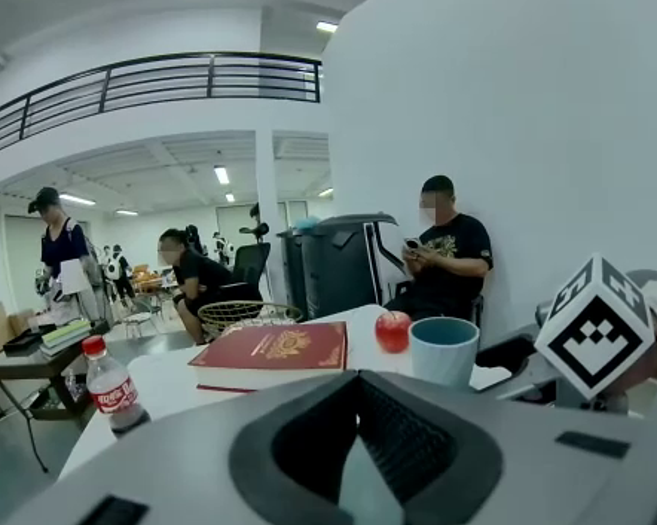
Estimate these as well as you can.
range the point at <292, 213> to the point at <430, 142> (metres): 5.16
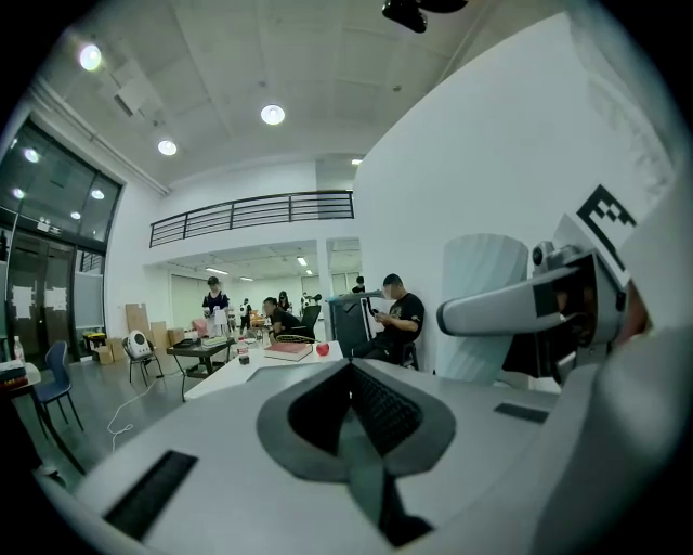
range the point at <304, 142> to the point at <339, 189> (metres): 1.63
